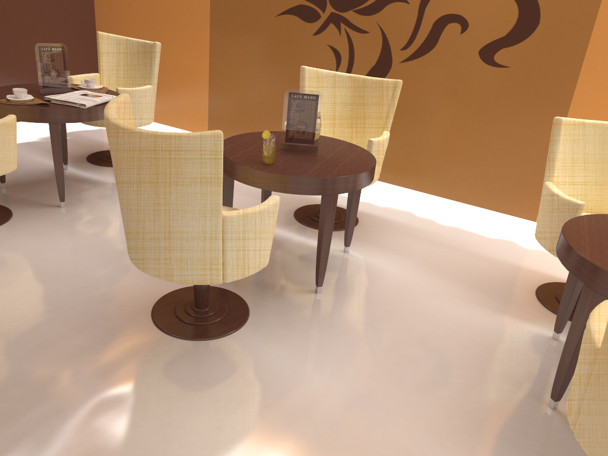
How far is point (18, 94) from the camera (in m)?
3.365
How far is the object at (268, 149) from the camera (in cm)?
265.8
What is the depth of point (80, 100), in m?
3.543
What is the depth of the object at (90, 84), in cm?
392.5
